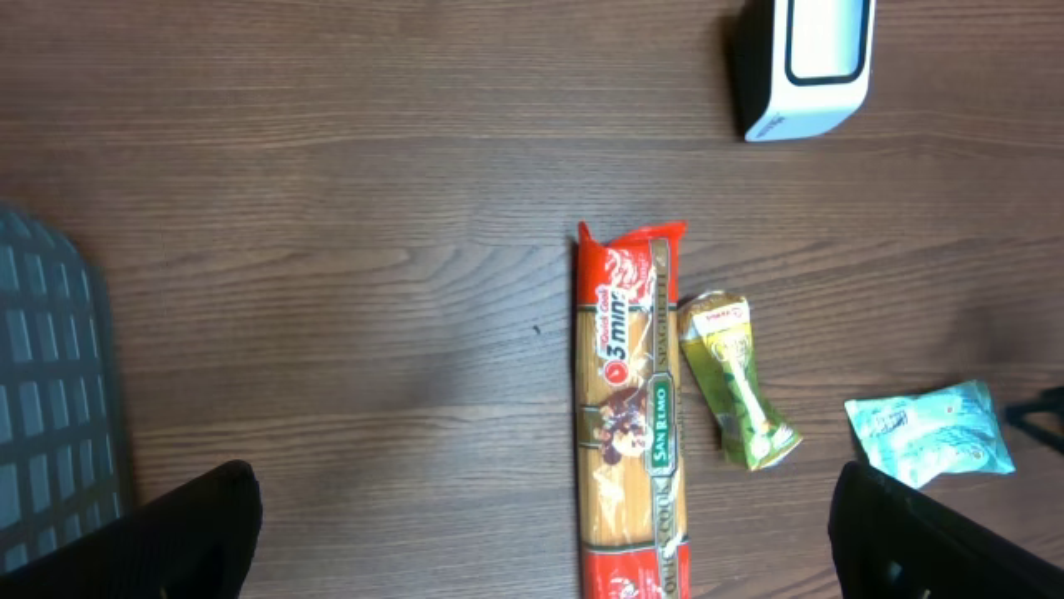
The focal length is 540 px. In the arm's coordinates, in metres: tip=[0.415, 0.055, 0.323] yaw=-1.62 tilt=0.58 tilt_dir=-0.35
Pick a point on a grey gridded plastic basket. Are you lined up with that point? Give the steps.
Grey gridded plastic basket: at (64, 466)
Where the gripper would land: (450, 385)
Offset right in the image: about -0.205 m
Offset up in the image: about -0.038 m
Image right, in the arm's axes = (cos(yaw), sin(yaw)) = (cos(-1.62), sin(-1.62)) = (-0.049, -0.999)
Image up, in the arm's axes = (-sin(yaw), cos(yaw)) = (0.999, -0.049)
Move = offset right * image right + offset up * image up = -0.205 * (-0.049, -0.999) + (-0.038) * (0.999, -0.049) = (-0.028, 0.207) m
New position = tip + move = (0.415, 0.055) + (-0.028, 0.207) = (0.387, 0.262) m
Length of the move = sqrt((-0.028)^2 + 0.207^2) = 0.209 m
Lined up (within 0.02 m)? 0.209 >= 0.02, so no
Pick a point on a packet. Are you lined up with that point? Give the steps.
Packet: at (758, 435)
Where the gripper would land: (450, 385)
Offset right in the image: about 0.224 m
Offset up in the image: about -0.032 m
Image right, in the arm's axes = (cos(yaw), sin(yaw)) = (cos(-1.62), sin(-1.62)) = (-0.049, -0.999)
Image up, in the arm's axes = (-sin(yaw), cos(yaw)) = (0.999, -0.049)
Move = offset right * image right + offset up * image up = 0.224 * (-0.049, -0.999) + (-0.032) * (0.999, -0.049) = (-0.043, -0.222) m
New position = tip + move = (0.415, 0.055) + (-0.043, -0.222) = (0.372, -0.167) m
Length of the move = sqrt((-0.043)^2 + (-0.222)^2) = 0.226 m
Lined up (within 0.02 m)? 0.226 >= 0.02, so no
